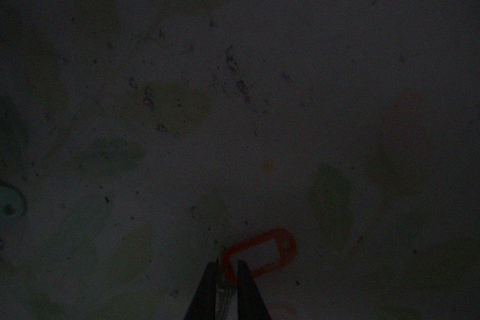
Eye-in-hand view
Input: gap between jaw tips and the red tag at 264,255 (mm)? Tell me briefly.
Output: About 31 millimeters.
